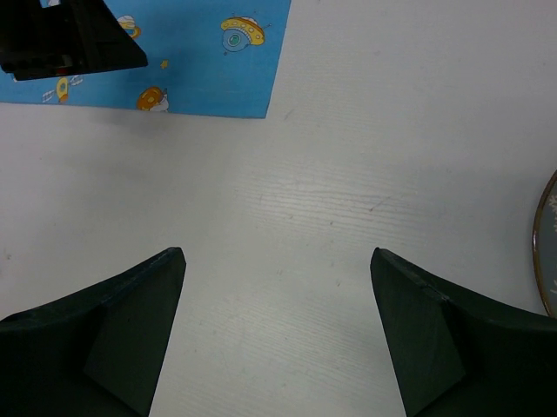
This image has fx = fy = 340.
1. To center the gripper on the grey snowflake-patterned plate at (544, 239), go left or right?
right
2. Compute the distance along the gripper's forward axis from the finger tips to the grey snowflake-patterned plate. Give it in mm. Digits only.
55
